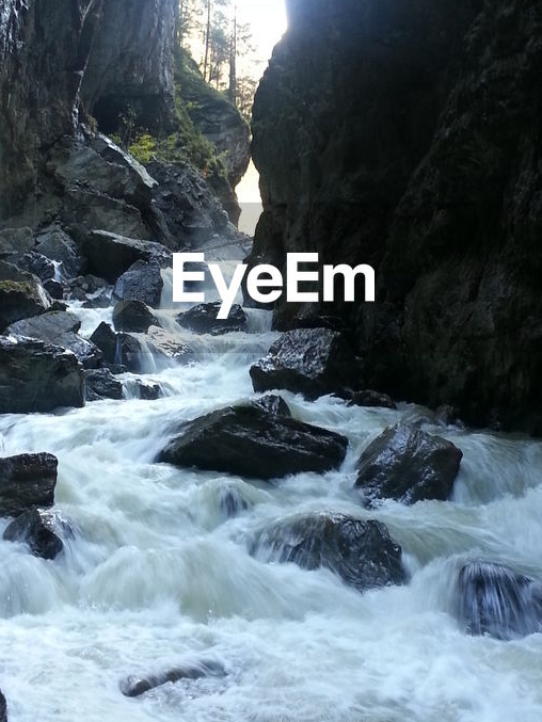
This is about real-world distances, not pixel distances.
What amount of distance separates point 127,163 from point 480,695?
24.2 m

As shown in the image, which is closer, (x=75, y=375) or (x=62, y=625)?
(x=62, y=625)

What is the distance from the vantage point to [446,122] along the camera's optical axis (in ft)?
41.6

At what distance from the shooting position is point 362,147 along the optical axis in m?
16.6

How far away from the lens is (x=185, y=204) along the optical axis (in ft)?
104

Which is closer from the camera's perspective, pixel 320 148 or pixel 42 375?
pixel 42 375

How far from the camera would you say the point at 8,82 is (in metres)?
23.3

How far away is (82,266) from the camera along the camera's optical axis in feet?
77.5

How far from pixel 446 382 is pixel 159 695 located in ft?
25.6

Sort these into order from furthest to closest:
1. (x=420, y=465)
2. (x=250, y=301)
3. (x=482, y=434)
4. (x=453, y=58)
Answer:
(x=250, y=301) > (x=453, y=58) > (x=482, y=434) > (x=420, y=465)

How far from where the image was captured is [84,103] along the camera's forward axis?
30.8 metres

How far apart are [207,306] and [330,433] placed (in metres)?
9.69

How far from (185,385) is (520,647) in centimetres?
869

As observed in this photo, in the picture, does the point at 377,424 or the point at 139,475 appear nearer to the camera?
the point at 139,475

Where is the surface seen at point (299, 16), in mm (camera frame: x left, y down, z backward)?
(-629, -7687, -18127)

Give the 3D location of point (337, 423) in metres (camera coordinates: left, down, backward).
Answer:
(-0.92, 0.84, -11.76)

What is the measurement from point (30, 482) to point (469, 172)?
7.64 m

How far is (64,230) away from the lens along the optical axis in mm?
25083

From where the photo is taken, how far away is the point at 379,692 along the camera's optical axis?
18.5ft

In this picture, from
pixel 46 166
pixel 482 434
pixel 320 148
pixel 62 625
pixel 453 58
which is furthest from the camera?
pixel 46 166

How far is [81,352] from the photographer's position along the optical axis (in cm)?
1427

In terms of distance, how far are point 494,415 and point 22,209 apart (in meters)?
18.0

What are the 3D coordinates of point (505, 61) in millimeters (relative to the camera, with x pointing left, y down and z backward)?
(-3216, -4118, -11200)
